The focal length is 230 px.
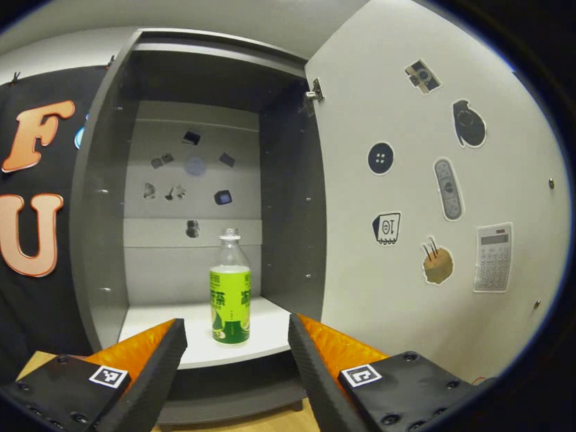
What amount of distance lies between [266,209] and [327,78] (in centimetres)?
37.8

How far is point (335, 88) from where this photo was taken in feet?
1.06

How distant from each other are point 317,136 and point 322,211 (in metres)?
0.16

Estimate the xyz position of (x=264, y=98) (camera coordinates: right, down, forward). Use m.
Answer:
(-0.046, -0.355, 0.516)

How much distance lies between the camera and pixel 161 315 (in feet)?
1.22

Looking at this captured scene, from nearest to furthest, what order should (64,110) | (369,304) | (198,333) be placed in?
(369,304), (198,333), (64,110)

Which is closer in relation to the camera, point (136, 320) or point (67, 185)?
point (136, 320)

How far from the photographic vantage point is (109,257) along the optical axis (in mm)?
269

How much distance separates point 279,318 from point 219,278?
21.1 cm

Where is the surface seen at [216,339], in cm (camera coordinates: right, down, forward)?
(-10.4, 22.9, 29.4)

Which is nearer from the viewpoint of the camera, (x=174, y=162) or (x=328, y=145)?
(x=328, y=145)

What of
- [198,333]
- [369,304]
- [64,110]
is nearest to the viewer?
[369,304]

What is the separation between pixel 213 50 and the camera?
0.29m

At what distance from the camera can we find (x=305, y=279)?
420 millimetres

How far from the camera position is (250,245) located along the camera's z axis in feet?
1.86

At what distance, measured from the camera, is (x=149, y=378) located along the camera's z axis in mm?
58

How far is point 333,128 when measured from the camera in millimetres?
339

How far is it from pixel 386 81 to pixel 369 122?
0.260 ft

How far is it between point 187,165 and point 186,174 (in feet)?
0.10

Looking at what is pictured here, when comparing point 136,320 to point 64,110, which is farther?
point 64,110

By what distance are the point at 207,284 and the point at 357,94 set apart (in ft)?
1.83

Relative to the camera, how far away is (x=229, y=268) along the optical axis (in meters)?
0.30

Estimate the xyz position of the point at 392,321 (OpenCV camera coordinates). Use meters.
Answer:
(0.143, 0.147, 0.235)
